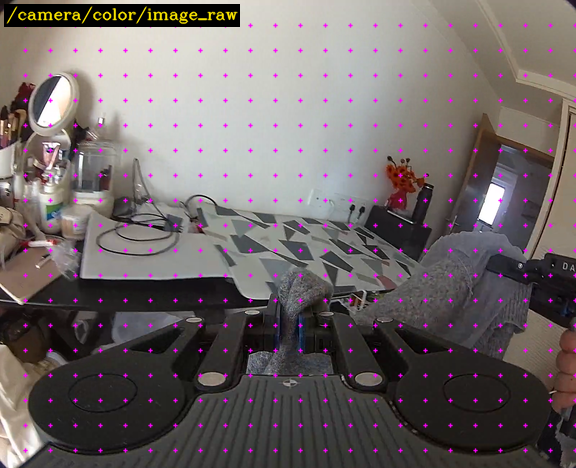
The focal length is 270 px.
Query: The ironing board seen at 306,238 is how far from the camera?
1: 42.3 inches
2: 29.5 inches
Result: 1
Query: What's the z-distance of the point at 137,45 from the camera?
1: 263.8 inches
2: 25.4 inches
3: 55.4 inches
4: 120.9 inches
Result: 2
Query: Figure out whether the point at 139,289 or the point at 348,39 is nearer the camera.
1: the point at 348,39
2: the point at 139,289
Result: 2
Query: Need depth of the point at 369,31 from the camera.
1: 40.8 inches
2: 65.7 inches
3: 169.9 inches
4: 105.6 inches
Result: 1
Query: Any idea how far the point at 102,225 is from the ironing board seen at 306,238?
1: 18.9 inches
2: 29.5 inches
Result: 2
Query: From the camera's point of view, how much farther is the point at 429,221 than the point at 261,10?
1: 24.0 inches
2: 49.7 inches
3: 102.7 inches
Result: 2
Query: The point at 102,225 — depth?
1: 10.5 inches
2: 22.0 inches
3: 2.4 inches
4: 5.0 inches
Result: 2
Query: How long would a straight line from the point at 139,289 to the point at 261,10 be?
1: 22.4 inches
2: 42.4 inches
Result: 2
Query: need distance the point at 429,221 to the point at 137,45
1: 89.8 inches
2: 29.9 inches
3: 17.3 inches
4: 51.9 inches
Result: 1
